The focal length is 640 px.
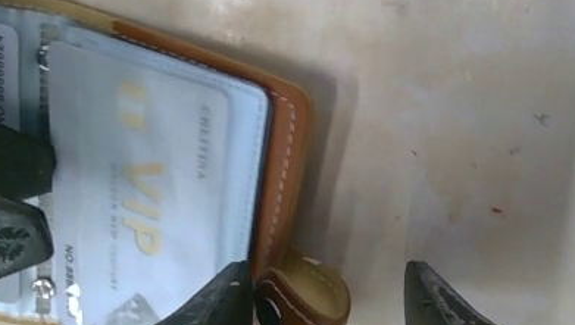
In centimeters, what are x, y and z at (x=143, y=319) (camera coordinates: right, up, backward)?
(-3.9, -4.4, -17.8)

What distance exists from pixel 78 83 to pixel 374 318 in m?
0.09

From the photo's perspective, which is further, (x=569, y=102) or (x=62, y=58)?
(x=62, y=58)

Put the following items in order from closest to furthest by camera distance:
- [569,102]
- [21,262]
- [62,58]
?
1. [569,102]
2. [21,262]
3. [62,58]

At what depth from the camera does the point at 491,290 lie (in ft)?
0.47

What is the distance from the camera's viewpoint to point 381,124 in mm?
142

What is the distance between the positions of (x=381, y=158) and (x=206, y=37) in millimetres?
51

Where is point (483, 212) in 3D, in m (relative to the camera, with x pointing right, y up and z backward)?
(0.043, -0.011, -0.137)

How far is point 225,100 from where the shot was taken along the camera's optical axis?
0.470 feet

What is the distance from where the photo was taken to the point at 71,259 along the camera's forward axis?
0.19 meters

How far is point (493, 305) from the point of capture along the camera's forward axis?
0.14m

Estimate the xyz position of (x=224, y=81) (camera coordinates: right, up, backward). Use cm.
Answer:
(-1.4, 1.8, -14.3)

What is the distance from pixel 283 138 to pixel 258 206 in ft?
0.06

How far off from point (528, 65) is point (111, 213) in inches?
4.34

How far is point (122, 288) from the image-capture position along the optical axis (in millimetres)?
179

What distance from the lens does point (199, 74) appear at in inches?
5.74

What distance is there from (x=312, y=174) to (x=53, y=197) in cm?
7.6

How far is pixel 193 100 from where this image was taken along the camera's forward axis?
0.15 metres

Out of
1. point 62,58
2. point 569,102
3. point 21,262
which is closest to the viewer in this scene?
point 569,102

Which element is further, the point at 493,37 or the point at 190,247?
the point at 190,247

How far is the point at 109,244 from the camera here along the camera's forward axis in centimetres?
17.5
